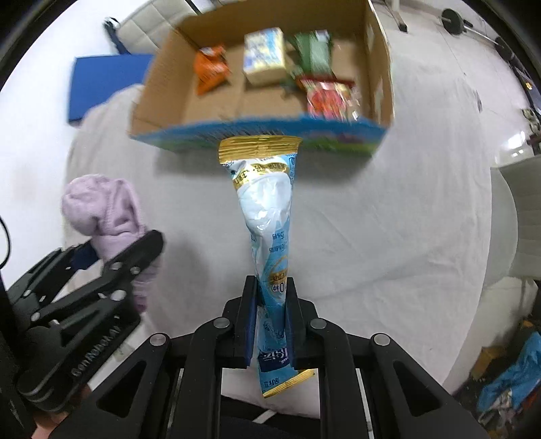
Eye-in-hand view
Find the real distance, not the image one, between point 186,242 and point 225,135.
17 centimeters.
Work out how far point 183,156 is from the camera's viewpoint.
31 centimeters.
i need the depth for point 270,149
9 centimeters.
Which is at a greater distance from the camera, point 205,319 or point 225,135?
Point 205,319.
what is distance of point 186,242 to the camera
31 centimeters.
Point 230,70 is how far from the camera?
28 centimeters.
